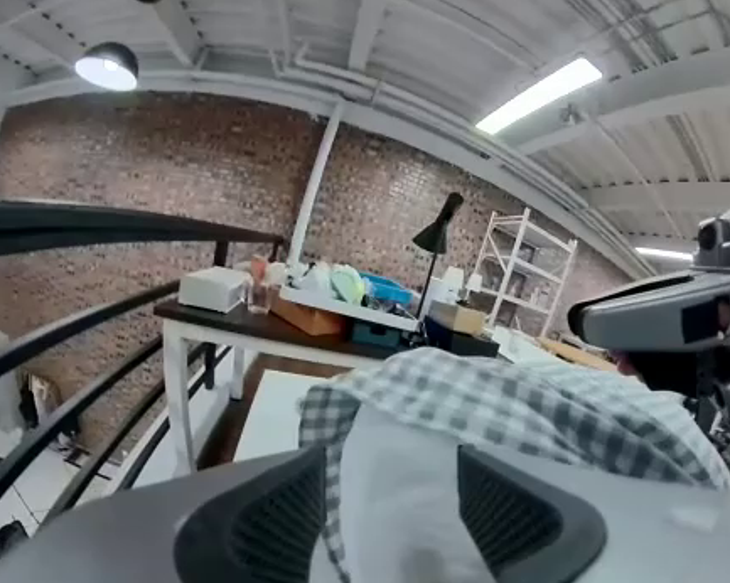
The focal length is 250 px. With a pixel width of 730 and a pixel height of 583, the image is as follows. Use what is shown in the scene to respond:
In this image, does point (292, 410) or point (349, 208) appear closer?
point (292, 410)

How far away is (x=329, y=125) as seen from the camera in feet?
8.198

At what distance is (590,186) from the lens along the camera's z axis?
9.149 feet

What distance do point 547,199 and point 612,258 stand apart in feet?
6.693

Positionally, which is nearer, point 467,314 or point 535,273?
point 467,314

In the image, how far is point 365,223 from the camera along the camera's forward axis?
2851mm

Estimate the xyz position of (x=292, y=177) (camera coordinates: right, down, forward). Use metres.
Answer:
(-0.787, -1.231, 2.673)

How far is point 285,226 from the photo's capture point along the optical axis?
8.984 ft

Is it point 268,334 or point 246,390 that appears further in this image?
point 246,390

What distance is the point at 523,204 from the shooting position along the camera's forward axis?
308.8cm

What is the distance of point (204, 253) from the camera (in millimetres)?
2643

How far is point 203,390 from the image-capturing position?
123.6 cm

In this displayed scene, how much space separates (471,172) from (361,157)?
4.378 feet

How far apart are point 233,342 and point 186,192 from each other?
9.093 ft

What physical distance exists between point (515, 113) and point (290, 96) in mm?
2260

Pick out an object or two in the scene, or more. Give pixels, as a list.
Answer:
- white pillow (420, 573)
- checked pillowcase (555, 413)

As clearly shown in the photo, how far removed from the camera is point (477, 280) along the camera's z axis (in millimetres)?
2522

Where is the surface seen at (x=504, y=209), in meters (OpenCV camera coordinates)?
(1.820, -1.132, 3.064)
